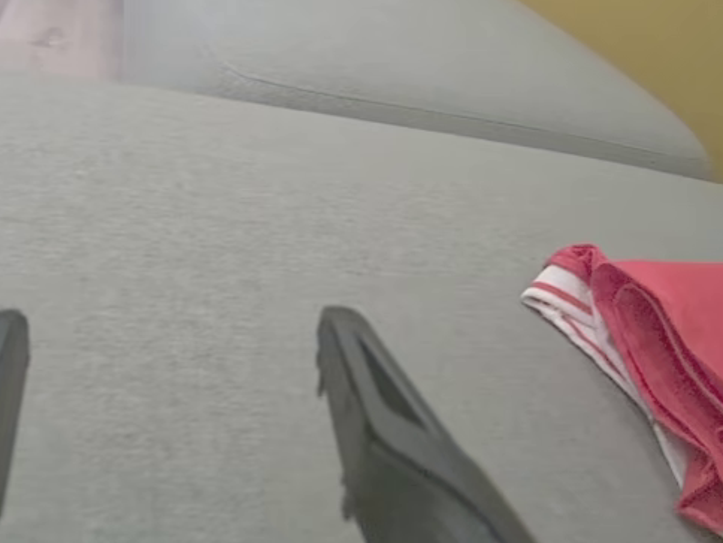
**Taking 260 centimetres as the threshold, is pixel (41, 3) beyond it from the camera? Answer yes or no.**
no

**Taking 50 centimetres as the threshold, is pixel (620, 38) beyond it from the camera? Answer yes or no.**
yes

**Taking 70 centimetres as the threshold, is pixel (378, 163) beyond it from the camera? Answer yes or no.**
no

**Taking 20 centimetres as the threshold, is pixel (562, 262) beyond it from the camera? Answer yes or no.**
yes

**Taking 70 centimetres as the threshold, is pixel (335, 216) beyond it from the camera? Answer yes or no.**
no

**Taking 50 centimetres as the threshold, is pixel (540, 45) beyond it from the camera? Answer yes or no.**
yes

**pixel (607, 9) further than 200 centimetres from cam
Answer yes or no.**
no

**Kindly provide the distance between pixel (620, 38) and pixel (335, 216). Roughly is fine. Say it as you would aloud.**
eighty-three centimetres

